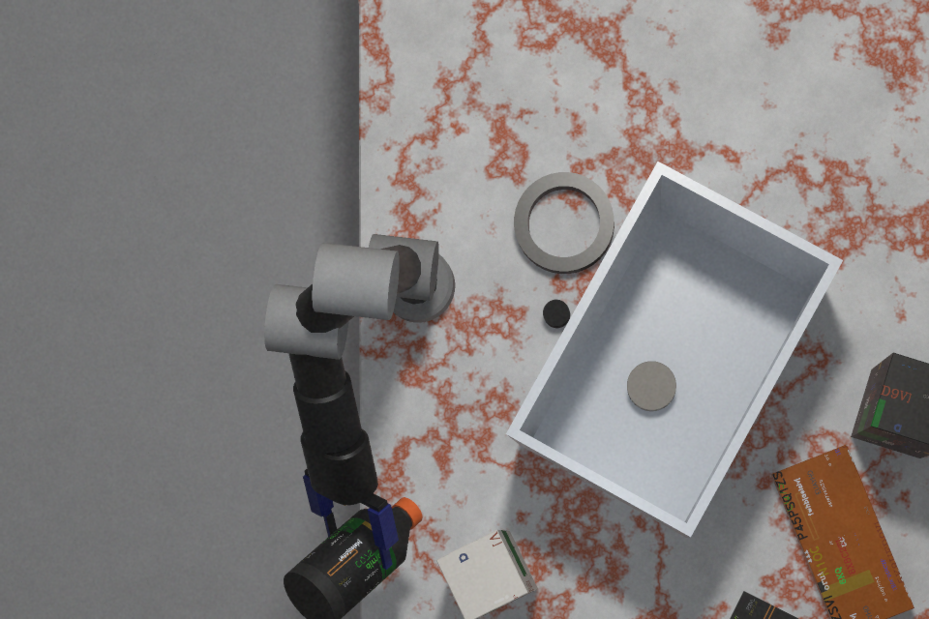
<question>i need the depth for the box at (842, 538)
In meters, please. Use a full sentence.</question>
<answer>From the lens, the box at (842, 538) is about 2.24 m away.</answer>
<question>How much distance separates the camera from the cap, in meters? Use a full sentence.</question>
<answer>Measured from the camera, the cap is 2.29 m away.</answer>
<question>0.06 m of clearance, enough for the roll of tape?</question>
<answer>no</answer>
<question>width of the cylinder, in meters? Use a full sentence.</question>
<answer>To fit around the cylinder, the fingers should spread 0.05 m.</answer>
